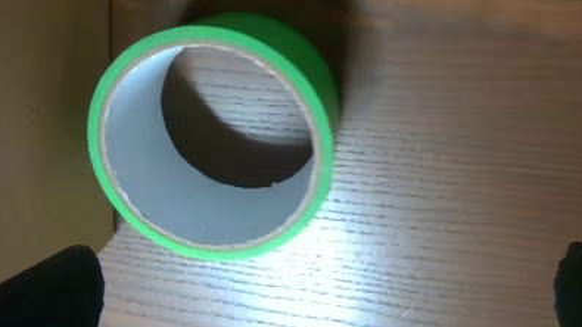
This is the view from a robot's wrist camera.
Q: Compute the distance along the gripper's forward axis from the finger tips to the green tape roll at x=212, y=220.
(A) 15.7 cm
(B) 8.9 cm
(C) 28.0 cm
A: B
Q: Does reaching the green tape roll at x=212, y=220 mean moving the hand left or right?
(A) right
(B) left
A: B
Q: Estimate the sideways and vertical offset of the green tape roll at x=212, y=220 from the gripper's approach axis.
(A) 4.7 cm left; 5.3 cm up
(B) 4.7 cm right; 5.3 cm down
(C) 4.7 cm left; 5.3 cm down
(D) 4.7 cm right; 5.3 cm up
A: C
